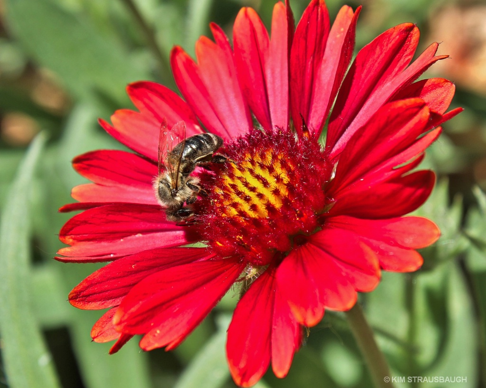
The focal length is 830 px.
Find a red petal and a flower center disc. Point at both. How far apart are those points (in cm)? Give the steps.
Red petal: at (128, 276), depth: about 10.3 cm
Flower center disc: at (263, 196), depth: about 11.4 cm
Offset across the image: about 2.0 cm
Depth offset = 11.4 - 10.3 = 1.1 cm
Total distance = sqrt(offset across the image^2 + depth offset^2) = sqrt(2.0^2 + 1.1^2) = 2.3 cm
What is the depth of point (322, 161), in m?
0.113
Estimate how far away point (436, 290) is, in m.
0.136
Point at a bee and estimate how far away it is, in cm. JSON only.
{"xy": [182, 167], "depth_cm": 11.8}
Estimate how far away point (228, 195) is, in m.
0.118
